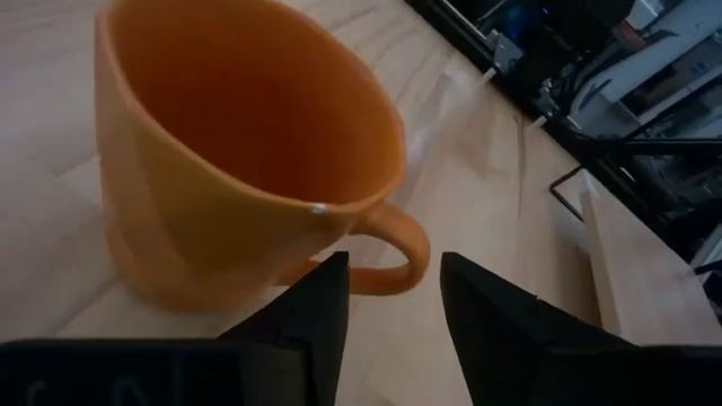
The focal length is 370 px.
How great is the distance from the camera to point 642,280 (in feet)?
1.088

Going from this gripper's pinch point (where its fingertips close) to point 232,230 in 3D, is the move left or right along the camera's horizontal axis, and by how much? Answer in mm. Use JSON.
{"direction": "left", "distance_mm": 41}

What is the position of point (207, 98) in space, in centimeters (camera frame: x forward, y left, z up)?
(13.8, 5.9, 4.1)

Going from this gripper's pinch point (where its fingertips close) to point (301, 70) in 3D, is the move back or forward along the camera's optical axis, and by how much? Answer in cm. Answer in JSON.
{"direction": "forward", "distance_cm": 2.9}

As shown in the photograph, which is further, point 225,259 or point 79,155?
point 79,155

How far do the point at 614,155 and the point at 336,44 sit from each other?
0.607m

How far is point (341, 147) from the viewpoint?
14.2cm

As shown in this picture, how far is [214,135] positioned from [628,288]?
0.337 meters

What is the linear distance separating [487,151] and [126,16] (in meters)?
0.379

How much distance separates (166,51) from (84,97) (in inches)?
3.80

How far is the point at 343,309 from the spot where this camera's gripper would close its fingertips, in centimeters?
2.4

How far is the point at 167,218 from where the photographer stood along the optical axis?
87mm

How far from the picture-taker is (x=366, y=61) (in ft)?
1.181

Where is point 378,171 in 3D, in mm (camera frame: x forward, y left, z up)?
(123, -5, 12)

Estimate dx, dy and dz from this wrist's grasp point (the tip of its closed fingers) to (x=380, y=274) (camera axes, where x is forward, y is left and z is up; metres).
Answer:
(0.022, 0.004, -0.005)

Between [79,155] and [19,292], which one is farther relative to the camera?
[79,155]

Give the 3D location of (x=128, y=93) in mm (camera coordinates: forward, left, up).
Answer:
(72, 47, 23)

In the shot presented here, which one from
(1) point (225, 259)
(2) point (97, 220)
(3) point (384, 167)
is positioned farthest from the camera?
(2) point (97, 220)

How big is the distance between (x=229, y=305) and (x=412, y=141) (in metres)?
0.225

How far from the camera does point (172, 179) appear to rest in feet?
0.252

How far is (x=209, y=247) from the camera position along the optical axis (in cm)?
9.3

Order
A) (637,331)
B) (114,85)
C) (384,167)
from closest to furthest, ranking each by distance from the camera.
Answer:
(114,85), (384,167), (637,331)

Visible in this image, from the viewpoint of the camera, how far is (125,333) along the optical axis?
0.132 metres

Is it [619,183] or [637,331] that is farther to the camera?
[619,183]

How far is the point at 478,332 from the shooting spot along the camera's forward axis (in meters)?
0.076

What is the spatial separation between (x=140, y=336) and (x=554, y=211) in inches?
16.70

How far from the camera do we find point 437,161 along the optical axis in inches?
13.09
